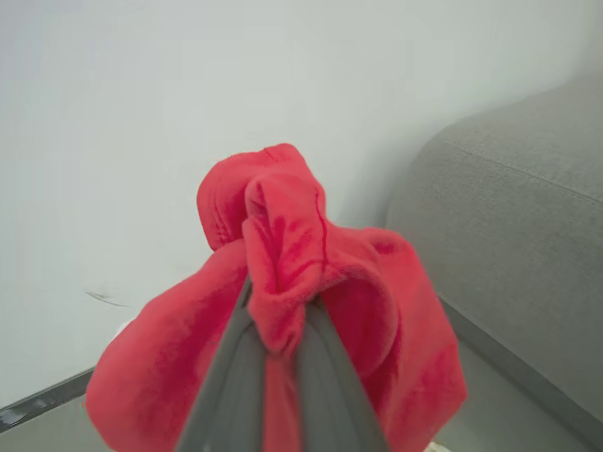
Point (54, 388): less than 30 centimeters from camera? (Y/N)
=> N
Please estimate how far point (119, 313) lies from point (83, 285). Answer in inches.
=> 2.8 inches
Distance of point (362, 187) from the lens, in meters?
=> 0.566 meters
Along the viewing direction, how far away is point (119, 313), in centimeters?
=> 42.1 centimeters
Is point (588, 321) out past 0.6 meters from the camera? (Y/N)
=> N
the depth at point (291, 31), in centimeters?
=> 34.5 centimeters
